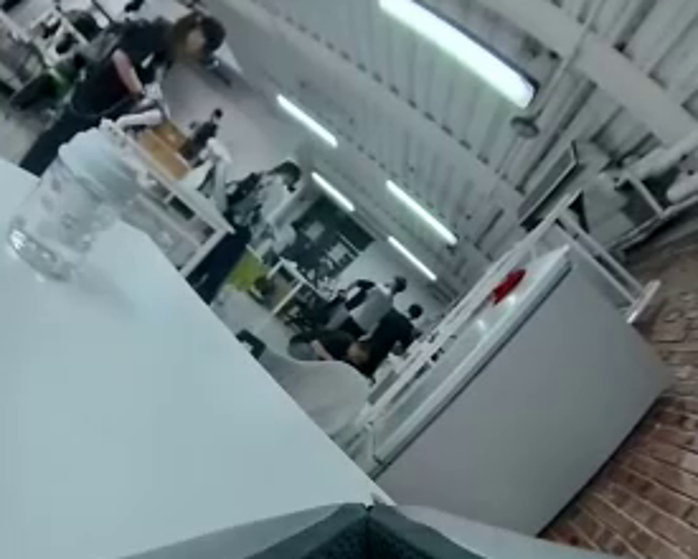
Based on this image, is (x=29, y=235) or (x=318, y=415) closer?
(x=29, y=235)

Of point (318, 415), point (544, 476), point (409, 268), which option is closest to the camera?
point (544, 476)

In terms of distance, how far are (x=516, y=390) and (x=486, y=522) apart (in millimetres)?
410

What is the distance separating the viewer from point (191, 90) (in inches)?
196.33

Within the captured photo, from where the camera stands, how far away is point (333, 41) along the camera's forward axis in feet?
12.650

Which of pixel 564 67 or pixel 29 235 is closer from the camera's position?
pixel 29 235

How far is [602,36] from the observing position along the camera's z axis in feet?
5.637

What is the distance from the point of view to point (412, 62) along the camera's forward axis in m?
3.259

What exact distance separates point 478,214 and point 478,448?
3556 mm

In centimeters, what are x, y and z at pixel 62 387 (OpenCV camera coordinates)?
(-22.9, 8.1, 25.9)

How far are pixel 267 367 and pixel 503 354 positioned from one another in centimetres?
82.8

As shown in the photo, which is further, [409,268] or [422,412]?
[409,268]

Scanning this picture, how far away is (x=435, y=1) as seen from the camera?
2434 mm

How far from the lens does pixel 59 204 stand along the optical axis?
1.127 ft

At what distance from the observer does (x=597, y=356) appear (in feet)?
3.328

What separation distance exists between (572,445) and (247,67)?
602.7 centimetres

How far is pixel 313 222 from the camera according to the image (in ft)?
15.888

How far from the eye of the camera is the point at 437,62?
9.875ft

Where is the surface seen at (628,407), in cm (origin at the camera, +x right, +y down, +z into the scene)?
(85.7, 37.9, 97.7)

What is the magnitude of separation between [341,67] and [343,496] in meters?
4.324

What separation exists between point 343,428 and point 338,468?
0.556 meters

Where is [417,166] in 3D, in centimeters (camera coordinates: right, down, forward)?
(79.0, -132.6, 439.5)

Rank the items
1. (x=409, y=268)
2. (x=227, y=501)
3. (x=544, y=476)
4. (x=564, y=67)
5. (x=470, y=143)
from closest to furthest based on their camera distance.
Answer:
(x=227, y=501), (x=544, y=476), (x=564, y=67), (x=470, y=143), (x=409, y=268)
